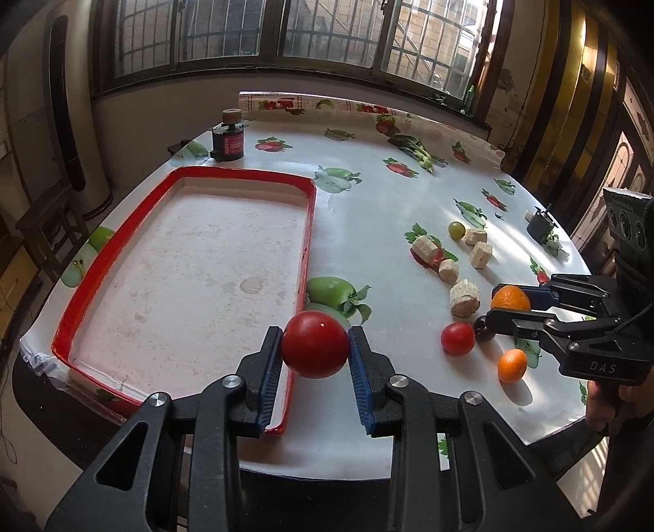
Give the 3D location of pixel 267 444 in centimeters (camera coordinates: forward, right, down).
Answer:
(13.9, -3.2, 11.9)

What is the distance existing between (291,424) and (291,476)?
0.129 feet

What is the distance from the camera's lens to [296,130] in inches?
21.93

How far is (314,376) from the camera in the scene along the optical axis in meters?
0.109

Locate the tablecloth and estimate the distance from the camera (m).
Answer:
(368, 213), 0.339 m

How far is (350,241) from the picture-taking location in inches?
11.54

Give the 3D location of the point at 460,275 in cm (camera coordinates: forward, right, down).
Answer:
(28.2, 18.6, 0.9)

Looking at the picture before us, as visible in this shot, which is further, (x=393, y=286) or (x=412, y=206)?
(x=412, y=206)

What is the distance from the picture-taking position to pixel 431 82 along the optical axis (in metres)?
1.164

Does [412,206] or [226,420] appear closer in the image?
[226,420]

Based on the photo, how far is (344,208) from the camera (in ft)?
1.115

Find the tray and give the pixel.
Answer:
(305, 229)

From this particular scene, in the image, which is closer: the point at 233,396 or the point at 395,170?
the point at 233,396

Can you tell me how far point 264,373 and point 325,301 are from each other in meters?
0.145

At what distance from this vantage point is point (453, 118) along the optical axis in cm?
113.2

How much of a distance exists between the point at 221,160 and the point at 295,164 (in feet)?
0.439

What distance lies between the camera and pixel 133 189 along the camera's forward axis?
1596mm

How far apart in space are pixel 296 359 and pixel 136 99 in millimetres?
1953

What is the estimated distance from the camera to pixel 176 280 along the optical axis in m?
0.216
